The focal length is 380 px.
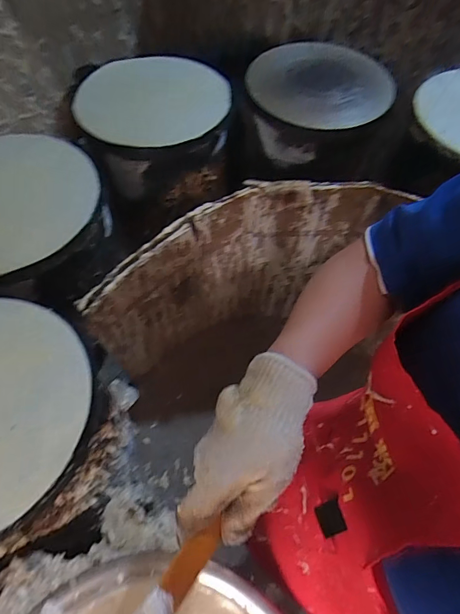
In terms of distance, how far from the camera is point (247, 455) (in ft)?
0.895

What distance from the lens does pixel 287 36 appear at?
152.6 cm

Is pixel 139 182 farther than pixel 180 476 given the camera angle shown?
No

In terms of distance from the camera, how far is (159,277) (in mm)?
1000

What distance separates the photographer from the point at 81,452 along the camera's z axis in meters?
0.583

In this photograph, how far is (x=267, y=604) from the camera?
0.553m

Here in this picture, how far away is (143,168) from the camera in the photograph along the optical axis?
0.959 meters

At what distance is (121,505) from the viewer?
72.4 cm

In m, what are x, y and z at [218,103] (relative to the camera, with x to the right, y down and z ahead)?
(-0.035, -0.604, 1.130)

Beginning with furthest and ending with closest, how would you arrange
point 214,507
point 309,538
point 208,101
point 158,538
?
point 208,101 > point 158,538 > point 309,538 > point 214,507

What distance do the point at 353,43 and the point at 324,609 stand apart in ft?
5.905

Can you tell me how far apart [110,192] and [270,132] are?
449mm

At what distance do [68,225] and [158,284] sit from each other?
0.905ft

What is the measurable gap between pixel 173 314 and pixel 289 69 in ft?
2.638

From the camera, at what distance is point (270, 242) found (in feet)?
3.811

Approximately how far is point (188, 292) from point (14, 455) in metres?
0.752

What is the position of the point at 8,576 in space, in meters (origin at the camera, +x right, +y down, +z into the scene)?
(-0.403, 0.490, 0.692)

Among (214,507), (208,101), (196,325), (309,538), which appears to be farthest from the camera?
(196,325)

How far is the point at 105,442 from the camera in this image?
2.424 ft

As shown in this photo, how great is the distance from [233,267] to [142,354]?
44.7 cm

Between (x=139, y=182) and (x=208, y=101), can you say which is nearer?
(x=139, y=182)

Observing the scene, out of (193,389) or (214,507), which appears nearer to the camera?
(214,507)

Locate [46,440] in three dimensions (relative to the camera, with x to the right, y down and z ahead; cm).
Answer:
(-27.5, 20.0, 57.0)
